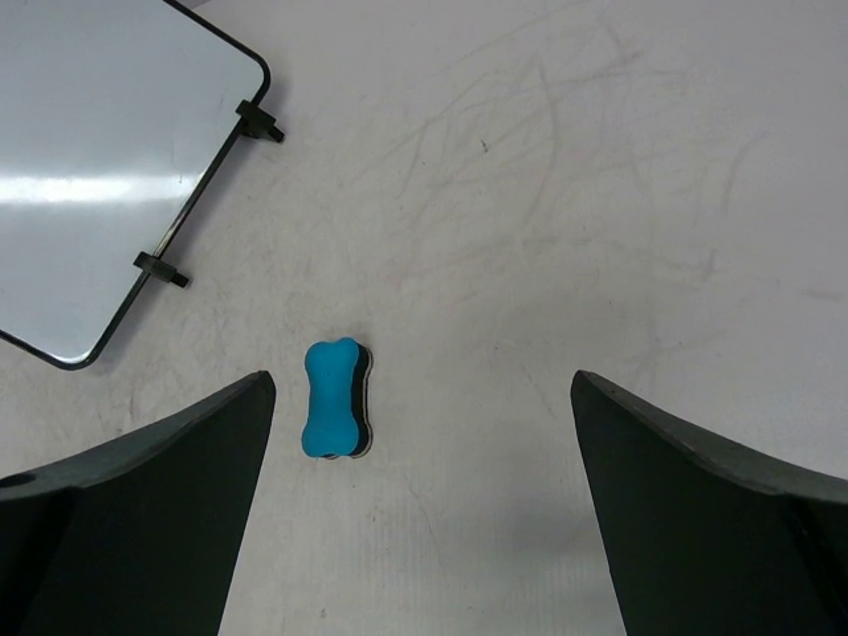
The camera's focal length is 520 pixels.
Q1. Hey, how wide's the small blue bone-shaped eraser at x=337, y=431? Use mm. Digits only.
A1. 35

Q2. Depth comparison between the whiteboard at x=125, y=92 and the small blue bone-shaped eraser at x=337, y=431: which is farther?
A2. whiteboard

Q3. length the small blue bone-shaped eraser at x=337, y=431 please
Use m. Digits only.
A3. 0.070

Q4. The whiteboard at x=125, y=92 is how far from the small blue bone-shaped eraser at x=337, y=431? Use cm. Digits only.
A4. 33.5

